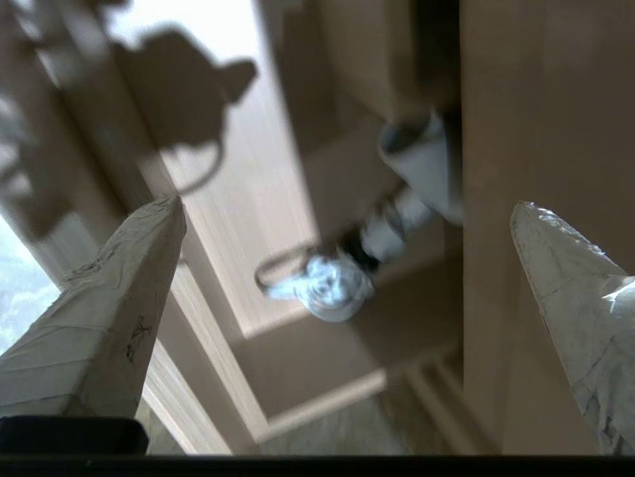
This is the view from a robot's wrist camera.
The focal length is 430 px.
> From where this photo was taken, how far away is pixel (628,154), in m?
0.188 m
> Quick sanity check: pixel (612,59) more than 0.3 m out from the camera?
no
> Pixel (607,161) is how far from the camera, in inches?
7.8 in
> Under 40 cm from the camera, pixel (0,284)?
no
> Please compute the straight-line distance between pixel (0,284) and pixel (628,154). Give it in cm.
79.1 cm
